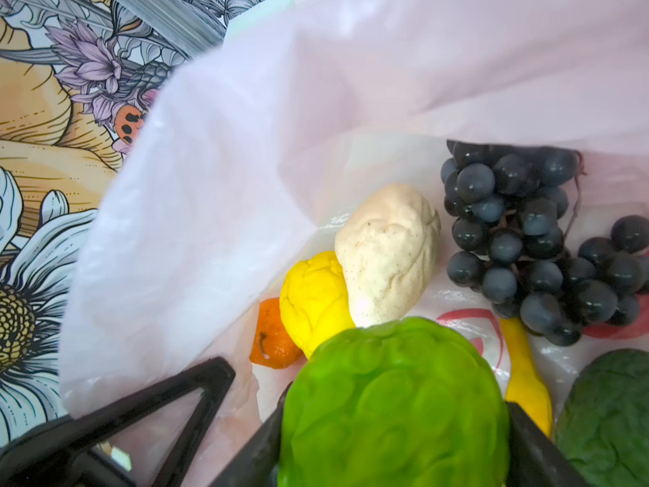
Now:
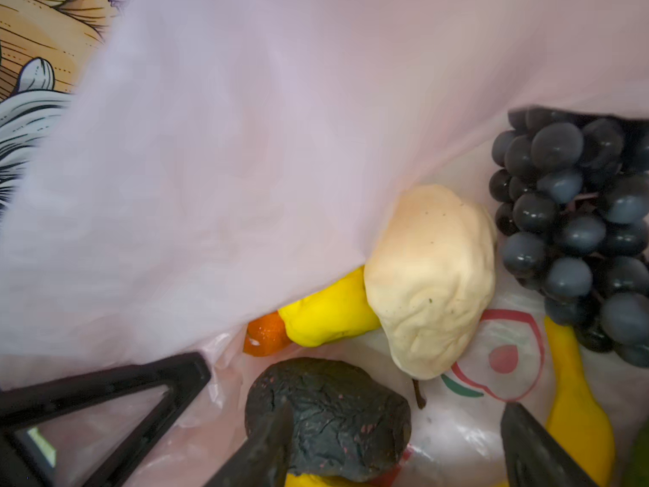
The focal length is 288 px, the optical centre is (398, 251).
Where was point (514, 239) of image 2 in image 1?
[454, 256]
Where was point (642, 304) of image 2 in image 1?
[546, 300]
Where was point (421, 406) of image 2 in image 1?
hidden
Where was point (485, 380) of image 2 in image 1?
hidden
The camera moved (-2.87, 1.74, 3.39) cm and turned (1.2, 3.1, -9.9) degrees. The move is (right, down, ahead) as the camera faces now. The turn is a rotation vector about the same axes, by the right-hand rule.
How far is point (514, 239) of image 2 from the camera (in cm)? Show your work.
Same point in image 1: (454, 256)
Lens distortion: small
Corrected for the turn = (454, 256) rotated by (-1.2, -3.1, 9.9) degrees = (436, 270)
Parallax in x = 436 - 514 = -78 px
Pixels from centre = 436 - 398 = 38 px
Depth = (focal length × move right - pixels from centre × move ahead) / parallax = (288 × (-2.87) - 38 × 3.39) / (-78) = (-826.56 - 128.82) / (-78) = -955.38 / (-78) = 12.2 cm
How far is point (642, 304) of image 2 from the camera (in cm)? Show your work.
Same point in image 1: (546, 300)
Lens distortion: small
Corrected for the turn = (546, 300) rotated by (-1.2, -3.1, 9.9) degrees = (517, 328)
Parallax in x = 517 - 642 = -125 px
Pixels from centre = 517 - 398 = 119 px
Depth = (focal length × move right - pixels from centre × move ahead) / parallax = (288 × (-2.87) - 119 × 3.39) / (-125) = (-826.56 - 403.41) / (-125) = -1229.97 / (-125) = 9.8 cm
